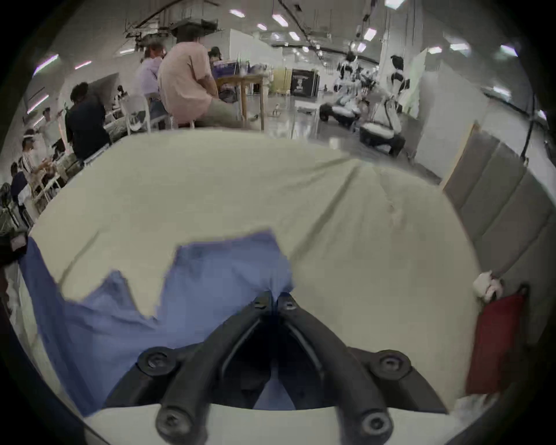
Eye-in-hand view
**How far back from the lens is the surface at (194, 262)? Use a full sentence.**
The surface at (194, 262) lies at roughly 215 mm from the camera.

**Distance from camera: which is greater, the surface at (313, 330) or the surface at (328, 285)? Use a full sentence.**
Between the surface at (313, 330) and the surface at (328, 285), the greater distance from the camera belongs to the surface at (328, 285).

**Depth of the surface at (232, 240) minus depth of the surface at (209, 257)? Use a full sentence.**
The distance from the camera to the surface at (232, 240) exceeds that to the surface at (209, 257) by 42 mm.

**How far from the surface at (194, 262) is the surface at (313, 330)? Use a full sentence.**
Going straight from the surface at (313, 330) to the surface at (194, 262) covers 203 mm.

**Can you see whether the surface at (394, 271) or the surface at (341, 165) is farther from the camera? Use a full sentence.**
Depth comparison of the surface at (394, 271) and the surface at (341, 165): the farther is the surface at (341, 165).

